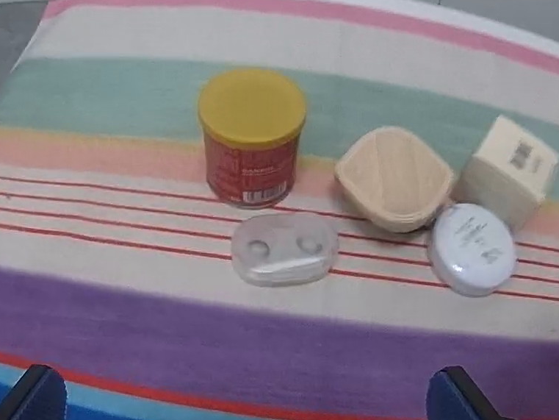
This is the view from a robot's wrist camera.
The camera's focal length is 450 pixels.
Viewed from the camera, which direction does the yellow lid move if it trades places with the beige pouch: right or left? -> right
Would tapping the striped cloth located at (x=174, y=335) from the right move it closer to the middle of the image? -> no
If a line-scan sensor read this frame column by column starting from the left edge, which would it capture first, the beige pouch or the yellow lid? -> the yellow lid
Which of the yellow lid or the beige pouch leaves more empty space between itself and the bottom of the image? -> the yellow lid
